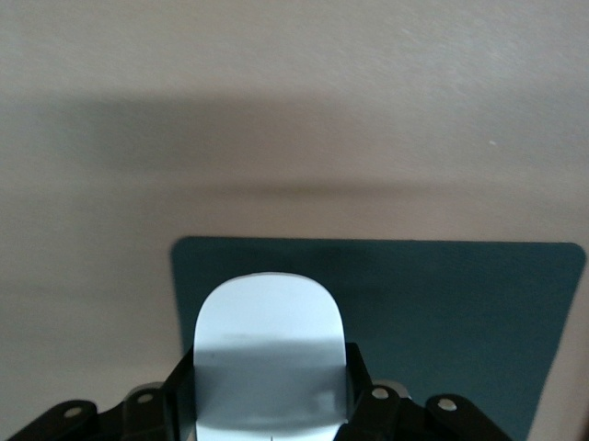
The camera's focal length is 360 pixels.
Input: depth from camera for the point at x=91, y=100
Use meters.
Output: 0.155 meters
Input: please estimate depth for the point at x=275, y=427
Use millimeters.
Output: 135 millimeters
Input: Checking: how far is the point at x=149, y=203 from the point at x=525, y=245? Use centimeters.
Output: 18.8 centimeters
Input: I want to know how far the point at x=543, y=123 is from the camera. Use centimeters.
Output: 15.8 centimeters
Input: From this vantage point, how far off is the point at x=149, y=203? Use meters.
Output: 0.172 meters
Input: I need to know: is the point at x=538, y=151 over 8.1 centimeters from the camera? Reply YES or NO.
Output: YES
